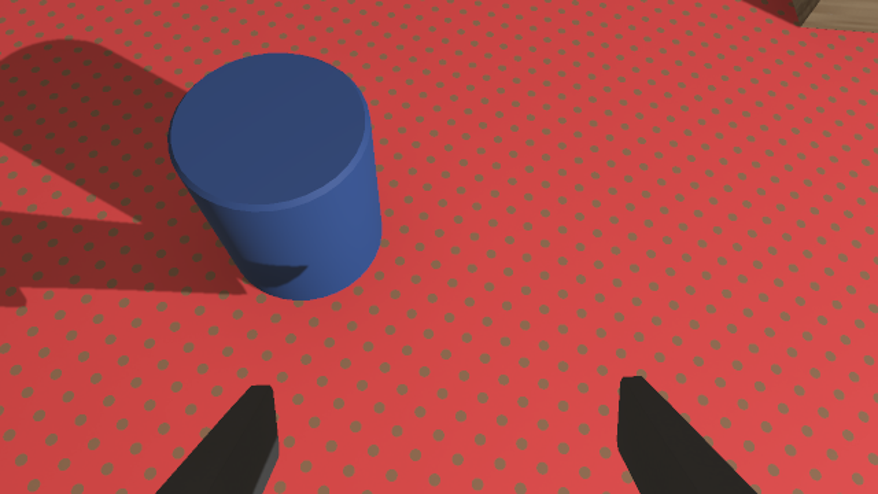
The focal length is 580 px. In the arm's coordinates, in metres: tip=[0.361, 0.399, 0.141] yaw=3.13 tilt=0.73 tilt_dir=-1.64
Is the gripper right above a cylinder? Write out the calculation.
Cylinder: at (283, 172)
Spot straight below the gripper: (437, 456)
Gap right in the picture ~ -0.040 m
Gap up in the picture ~ 0.062 m
Picture right, in the arm's axes = (cos(yaw), sin(yaw)) = (cos(3.13), sin(3.13)) = (-1.000, 0.012)
Picture up, in the arm's axes = (-sin(yaw), cos(yaw)) = (-0.012, -1.000)
Move = gap right * picture right + gap up * picture up = -0.040 * (-1.000, 0.012) + 0.062 * (-0.012, -1.000) = (0.039, -0.062) m
New position = tip + move = (0.361, 0.399) + (0.039, -0.062) = (0.400, 0.337) m
Length of the move = sqrt(0.039**2 + (-0.062)**2) = 0.073 m
Lined up (within 0.02 m)? 0.073 >= 0.02, so no
